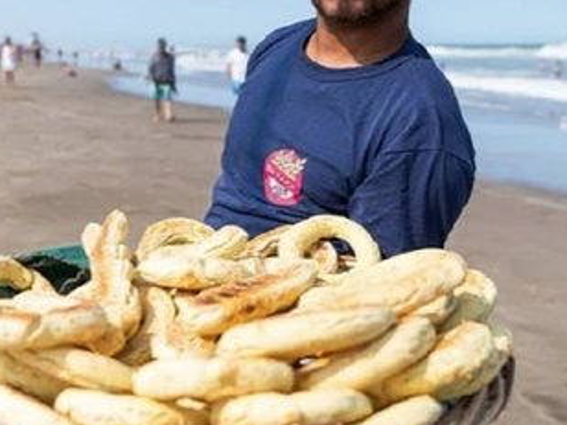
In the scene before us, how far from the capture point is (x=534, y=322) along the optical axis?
691 cm

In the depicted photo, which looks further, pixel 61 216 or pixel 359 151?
pixel 61 216

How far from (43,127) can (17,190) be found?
8.42m

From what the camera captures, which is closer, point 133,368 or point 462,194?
point 133,368

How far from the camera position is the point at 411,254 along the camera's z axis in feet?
6.25

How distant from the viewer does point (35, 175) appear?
1196cm

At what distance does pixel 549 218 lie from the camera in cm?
1132

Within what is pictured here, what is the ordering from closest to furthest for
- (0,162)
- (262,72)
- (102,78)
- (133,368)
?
(133,368) < (262,72) < (0,162) < (102,78)

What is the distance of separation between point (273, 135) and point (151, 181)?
10.2 metres

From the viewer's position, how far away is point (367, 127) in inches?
86.5

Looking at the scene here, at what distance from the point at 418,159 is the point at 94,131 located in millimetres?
17052

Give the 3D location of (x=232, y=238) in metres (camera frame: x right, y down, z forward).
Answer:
(-0.12, 0.06, 2.13)

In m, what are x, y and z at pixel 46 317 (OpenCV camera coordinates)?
(-0.43, 0.19, 1.64)

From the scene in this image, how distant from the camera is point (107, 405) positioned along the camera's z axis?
5.28 feet

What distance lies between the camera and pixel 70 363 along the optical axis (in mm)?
1674

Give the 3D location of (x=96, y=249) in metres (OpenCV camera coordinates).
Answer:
(-0.42, 0.08, 2.05)

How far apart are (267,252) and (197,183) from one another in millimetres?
10381

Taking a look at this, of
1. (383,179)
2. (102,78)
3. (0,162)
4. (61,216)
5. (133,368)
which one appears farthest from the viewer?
(102,78)

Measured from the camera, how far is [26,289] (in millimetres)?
2223

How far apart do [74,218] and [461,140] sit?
7803 mm

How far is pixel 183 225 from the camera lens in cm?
236

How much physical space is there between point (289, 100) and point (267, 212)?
297 millimetres

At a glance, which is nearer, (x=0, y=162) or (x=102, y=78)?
(x=0, y=162)
